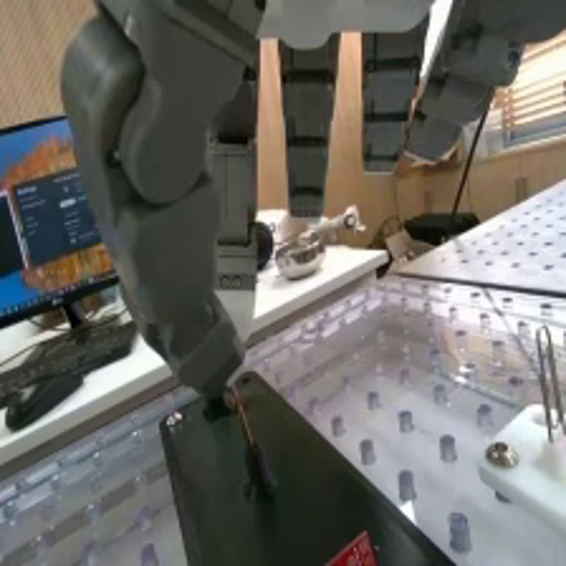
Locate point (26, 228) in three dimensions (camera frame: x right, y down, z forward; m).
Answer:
(-0.600, -0.092, 0.791)

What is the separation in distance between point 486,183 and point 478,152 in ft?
0.615

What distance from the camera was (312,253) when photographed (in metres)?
0.747

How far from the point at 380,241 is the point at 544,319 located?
3122 mm

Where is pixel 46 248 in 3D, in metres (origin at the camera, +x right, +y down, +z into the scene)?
(-0.560, -0.058, 0.801)

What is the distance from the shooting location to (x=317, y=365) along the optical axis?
0.823 feet

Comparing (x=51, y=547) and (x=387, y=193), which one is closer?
(x=51, y=547)

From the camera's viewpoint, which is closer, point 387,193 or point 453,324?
point 453,324

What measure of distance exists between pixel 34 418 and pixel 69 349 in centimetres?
26.7

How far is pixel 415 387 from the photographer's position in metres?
0.193

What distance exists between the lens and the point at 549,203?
16.93 inches

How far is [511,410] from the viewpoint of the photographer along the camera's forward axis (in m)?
0.157

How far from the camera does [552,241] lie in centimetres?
31.8

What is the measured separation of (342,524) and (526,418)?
0.082 m

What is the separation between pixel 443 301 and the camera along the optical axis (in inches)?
10.99

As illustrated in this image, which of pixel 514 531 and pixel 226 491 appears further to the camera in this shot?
pixel 226 491

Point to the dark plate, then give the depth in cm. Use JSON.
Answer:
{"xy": [296, 511], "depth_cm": 13.3}

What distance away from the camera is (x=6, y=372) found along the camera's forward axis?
716 millimetres
